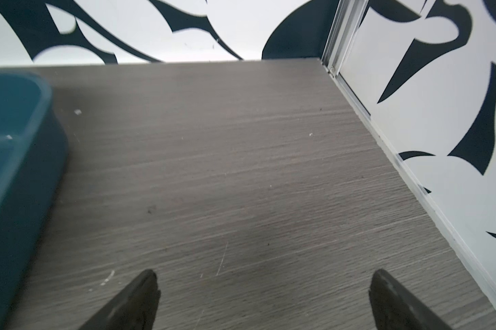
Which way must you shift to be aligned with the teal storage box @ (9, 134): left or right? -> left
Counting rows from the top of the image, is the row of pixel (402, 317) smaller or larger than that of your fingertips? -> larger
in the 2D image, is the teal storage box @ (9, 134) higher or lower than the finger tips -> higher
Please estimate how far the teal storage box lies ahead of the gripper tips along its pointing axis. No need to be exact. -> roughly 158 mm
